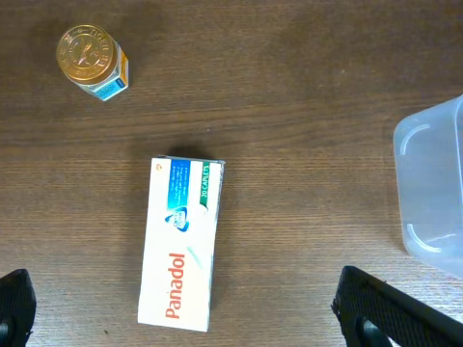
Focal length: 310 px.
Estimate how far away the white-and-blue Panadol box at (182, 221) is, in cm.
22.0
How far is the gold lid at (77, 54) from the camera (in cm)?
20.7
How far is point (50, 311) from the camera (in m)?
0.254
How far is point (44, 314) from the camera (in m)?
0.255
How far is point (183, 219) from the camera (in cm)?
22.1
